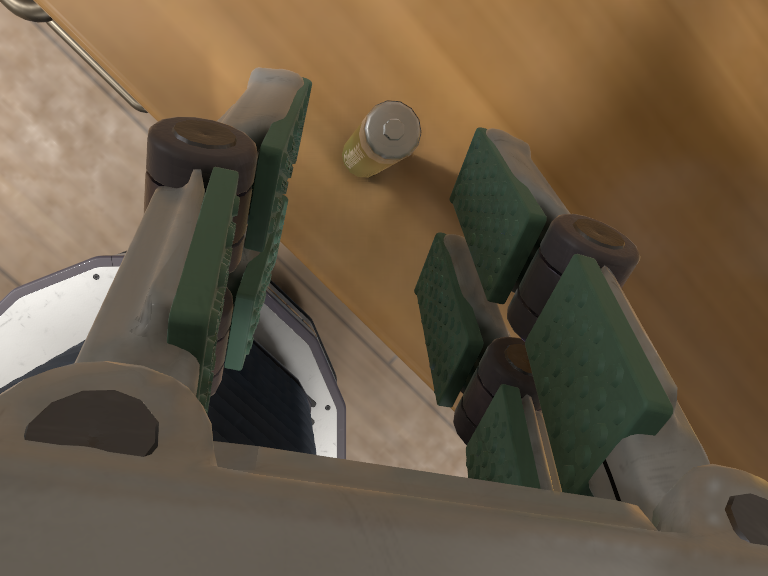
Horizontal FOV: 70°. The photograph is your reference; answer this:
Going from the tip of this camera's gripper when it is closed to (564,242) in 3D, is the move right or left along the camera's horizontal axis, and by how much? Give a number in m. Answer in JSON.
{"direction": "right", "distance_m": 0.033}

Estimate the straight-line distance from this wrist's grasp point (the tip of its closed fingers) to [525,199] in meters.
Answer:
0.04

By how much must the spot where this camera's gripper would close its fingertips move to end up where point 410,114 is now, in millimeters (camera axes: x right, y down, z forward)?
(10, -28, 3)

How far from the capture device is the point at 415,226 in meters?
0.18

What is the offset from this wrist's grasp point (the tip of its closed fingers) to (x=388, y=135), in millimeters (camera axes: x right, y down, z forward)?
(4, -22, 1)

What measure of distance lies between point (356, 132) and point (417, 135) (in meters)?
0.02

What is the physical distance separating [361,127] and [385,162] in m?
0.01

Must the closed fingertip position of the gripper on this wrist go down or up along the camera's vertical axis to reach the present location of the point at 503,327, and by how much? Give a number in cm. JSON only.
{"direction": "down", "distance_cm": 2.2}

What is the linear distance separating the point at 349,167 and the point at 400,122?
46 mm

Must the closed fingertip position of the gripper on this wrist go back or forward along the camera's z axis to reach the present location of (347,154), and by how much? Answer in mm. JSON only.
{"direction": "forward", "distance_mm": 37}

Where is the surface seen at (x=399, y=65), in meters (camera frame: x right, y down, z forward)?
(0.005, -0.072, 0.178)

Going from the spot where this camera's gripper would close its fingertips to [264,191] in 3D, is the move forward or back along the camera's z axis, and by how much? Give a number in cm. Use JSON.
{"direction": "back", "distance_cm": 3.7}

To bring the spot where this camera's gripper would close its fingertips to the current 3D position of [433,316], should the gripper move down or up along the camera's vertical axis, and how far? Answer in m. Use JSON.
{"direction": "down", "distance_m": 0.021}

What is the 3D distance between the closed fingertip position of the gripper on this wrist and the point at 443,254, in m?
0.02

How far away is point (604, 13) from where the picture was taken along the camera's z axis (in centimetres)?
18.8

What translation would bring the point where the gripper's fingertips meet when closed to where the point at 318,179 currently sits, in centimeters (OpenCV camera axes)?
(-1.8, -2.1, 4.9)

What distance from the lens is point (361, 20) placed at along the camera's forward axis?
0.17m

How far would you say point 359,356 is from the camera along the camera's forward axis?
1113 millimetres

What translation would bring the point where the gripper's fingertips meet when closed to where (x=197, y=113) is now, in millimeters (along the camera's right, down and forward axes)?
(-54, -40, 40)

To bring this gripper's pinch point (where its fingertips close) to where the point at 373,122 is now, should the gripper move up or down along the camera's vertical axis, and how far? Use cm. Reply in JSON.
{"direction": "up", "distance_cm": 2.6}
